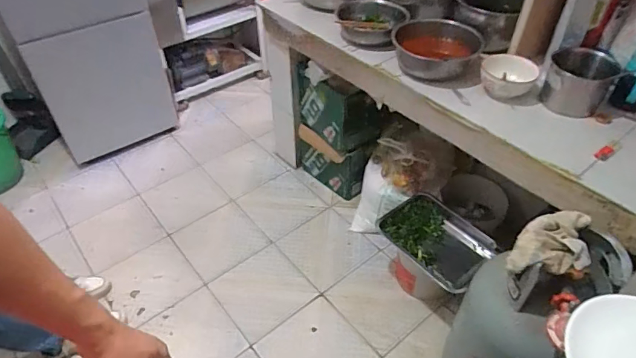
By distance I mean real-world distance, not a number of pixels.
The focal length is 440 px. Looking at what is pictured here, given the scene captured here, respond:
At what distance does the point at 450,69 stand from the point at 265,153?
118.6 cm

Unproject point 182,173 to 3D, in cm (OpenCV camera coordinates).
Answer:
(-63.4, -2.4, 204.1)

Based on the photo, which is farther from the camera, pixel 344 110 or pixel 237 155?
pixel 237 155

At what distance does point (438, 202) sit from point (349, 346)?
1.856 feet

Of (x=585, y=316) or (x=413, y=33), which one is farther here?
(x=413, y=33)

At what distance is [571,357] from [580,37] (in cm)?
86.1

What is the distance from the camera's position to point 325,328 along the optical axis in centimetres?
147.0

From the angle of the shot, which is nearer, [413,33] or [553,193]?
[553,193]

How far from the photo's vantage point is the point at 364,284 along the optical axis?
1.580m

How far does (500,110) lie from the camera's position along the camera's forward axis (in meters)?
1.075

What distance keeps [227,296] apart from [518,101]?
3.708 feet

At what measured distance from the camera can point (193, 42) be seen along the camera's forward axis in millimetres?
2295

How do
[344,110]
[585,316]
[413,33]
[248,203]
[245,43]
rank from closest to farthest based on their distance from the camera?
[585,316]
[413,33]
[344,110]
[248,203]
[245,43]

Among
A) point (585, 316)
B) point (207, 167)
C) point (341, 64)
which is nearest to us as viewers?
point (585, 316)

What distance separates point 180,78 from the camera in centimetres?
236.3

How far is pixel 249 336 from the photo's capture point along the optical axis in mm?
1443

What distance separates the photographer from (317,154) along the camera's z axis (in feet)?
6.149

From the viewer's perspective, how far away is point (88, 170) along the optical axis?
2.030 metres

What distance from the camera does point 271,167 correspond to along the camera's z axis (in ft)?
6.725

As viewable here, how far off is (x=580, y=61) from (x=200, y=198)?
1.503m

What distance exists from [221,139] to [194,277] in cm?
87.7

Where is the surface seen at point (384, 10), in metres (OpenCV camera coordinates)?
(0.199, -0.505, 1.305)

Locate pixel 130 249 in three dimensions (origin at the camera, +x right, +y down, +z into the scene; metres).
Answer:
(-0.762, 0.287, 1.772)
